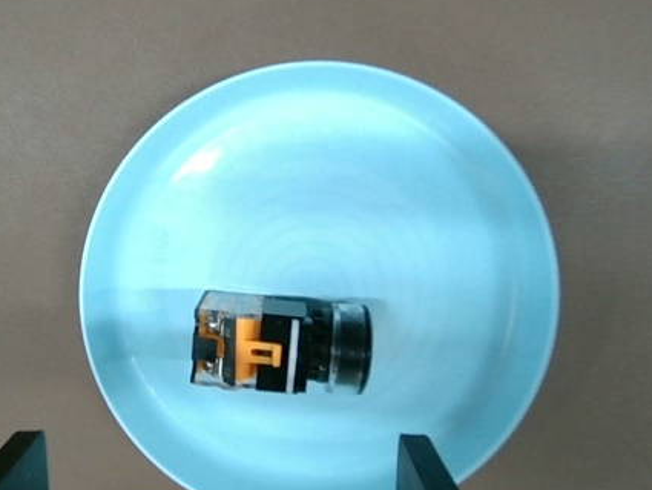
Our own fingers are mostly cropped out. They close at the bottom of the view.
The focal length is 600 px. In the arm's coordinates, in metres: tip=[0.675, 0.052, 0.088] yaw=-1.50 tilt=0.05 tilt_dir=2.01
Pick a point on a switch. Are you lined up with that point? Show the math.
Switch: pixel (278, 346)
Going straight down, the gripper lands at: (238, 395)
Gap right in the image ≈ 0.014 m
Gap up in the image ≈ 0.019 m
Image right, in the arm's axes = (cos(yaw), sin(yaw)) = (cos(-1.50), sin(-1.50)) = (0.071, -0.997)
Image up, in the arm's axes = (-sin(yaw), cos(yaw)) = (0.997, 0.071)
Move = gap right * image right + gap up * image up = 0.014 * (0.071, -0.997) + 0.019 * (0.997, 0.071) = (0.020, -0.013) m
Target = tip + move = (0.675, 0.052) + (0.020, -0.013) = (0.695, 0.039) m
Length of the move = sqrt(0.020^2 + (-0.013)^2) = 0.024 m
Lined up (within 0.02 m)? 0.024 >= 0.02, so no
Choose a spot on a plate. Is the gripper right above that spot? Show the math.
Plate: pixel (439, 174)
Going straight down, the gripper lands at: (238, 395)
Gap right in the image ≈ 0.079 m
Gap up in the image ≈ 0.080 m
Image right, in the arm's axes = (cos(yaw), sin(yaw)) = (cos(-1.50), sin(-1.50)) = (0.071, -0.997)
Image up, in the arm's axes = (-sin(yaw), cos(yaw)) = (0.997, 0.071)
Move = gap right * image right + gap up * image up = 0.079 * (0.071, -0.997) + 0.080 * (0.997, 0.071) = (0.085, -0.073) m
Target = tip + move = (0.675, 0.052) + (0.085, -0.073) = (0.760, -0.021) m
Length of the move = sqrt(0.085^2 + (-0.073)^2) = 0.112 m
Lined up (within 0.02 m)? 0.112 >= 0.02, so no
